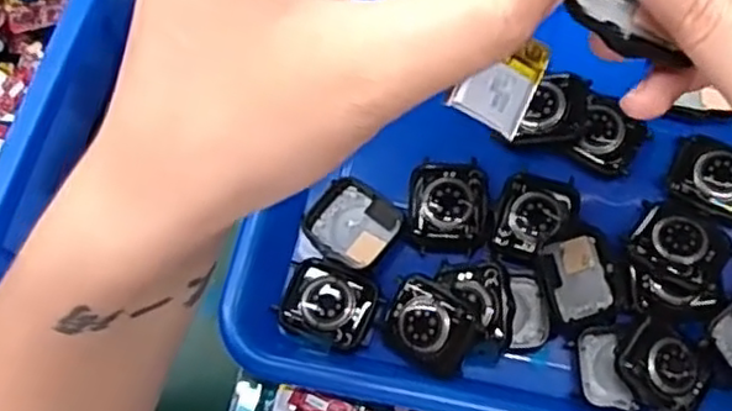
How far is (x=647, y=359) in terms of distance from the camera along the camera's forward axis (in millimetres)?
315

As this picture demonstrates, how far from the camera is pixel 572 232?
348 mm

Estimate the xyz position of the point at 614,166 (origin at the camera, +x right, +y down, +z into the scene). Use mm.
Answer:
(118, -18, 360)

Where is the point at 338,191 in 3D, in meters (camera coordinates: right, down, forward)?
(-0.011, -0.006, 0.373)

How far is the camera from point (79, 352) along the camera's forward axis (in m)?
0.218

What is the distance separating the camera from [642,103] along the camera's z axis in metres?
0.195

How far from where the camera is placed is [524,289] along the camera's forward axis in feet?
1.140

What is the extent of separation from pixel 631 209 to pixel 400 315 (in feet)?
0.386

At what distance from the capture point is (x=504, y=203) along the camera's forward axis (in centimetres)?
35.8

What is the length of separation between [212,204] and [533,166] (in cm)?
22.6

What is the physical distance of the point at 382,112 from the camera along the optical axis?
157mm

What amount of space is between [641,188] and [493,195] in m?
0.069

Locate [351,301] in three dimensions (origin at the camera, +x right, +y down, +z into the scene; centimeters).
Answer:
(-0.5, 4.4, 35.3)

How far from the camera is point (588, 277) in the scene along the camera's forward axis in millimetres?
345

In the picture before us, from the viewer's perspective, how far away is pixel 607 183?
1.177ft

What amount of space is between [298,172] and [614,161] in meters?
0.234
